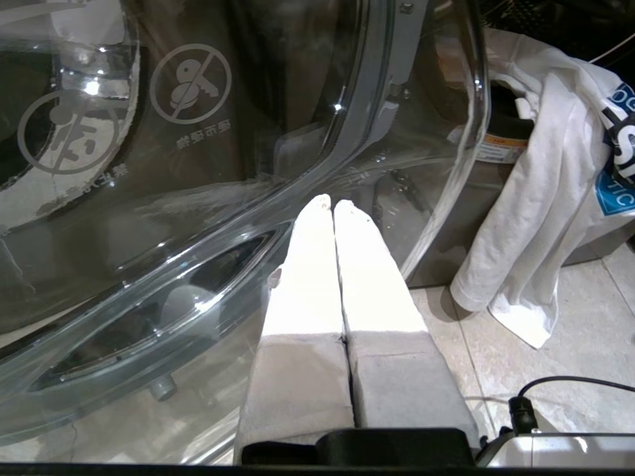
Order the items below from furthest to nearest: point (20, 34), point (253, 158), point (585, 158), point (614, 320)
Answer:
1. point (614, 320)
2. point (585, 158)
3. point (253, 158)
4. point (20, 34)

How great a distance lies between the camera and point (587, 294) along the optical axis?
2.921ft

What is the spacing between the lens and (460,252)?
77.9 centimetres

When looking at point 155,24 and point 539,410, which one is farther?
point 539,410

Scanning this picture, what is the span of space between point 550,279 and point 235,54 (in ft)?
2.37

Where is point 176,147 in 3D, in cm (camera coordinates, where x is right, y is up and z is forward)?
(-10.0, 6.4, 30.2)

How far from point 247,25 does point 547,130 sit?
0.44 metres

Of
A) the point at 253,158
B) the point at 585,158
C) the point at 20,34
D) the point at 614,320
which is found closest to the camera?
the point at 20,34

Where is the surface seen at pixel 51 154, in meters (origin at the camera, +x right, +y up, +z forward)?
(-0.155, 0.049, 0.246)

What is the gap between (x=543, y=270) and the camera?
789mm

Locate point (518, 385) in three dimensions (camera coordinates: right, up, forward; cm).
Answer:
(35.0, -26.0, 78.5)

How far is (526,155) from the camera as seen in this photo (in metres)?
0.59

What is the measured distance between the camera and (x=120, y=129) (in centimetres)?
27.0

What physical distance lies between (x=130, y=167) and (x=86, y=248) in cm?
6.2

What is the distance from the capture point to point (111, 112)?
263 mm

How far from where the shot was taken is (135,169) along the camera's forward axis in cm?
28.9

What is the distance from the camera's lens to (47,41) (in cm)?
22.3

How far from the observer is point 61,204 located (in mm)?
264

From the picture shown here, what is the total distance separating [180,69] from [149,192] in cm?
8.6

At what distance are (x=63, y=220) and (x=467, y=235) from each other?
614 millimetres

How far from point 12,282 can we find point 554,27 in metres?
0.89

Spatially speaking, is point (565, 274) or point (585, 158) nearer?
point (585, 158)
